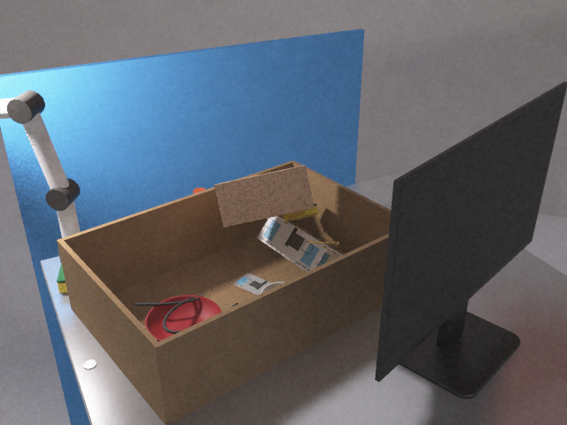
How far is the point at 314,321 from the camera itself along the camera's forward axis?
118.6cm

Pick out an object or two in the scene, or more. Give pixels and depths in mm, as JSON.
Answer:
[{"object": "card", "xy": [252, 283], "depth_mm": 1380}, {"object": "monitor", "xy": [462, 247], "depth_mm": 1029}]

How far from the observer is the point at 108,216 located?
1.796 metres

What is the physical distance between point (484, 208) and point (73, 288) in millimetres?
789

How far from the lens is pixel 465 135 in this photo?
3.531 meters

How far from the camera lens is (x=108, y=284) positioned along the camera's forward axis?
1.332 m

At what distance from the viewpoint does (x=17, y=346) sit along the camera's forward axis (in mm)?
2609

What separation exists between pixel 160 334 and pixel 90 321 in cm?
13.7

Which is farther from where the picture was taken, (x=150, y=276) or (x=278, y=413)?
(x=150, y=276)

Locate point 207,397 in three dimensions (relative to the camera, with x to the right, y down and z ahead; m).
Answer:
(-0.130, 0.319, 1.074)

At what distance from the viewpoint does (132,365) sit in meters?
1.080

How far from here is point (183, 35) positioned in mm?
3858

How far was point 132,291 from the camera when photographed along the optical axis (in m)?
1.356

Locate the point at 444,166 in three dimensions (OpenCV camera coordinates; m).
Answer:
(0.225, -0.064, 0.874)

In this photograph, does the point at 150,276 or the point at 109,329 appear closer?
the point at 109,329

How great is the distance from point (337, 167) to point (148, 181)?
64.9cm

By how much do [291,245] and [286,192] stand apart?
0.586ft

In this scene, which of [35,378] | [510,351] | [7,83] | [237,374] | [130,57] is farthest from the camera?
[130,57]
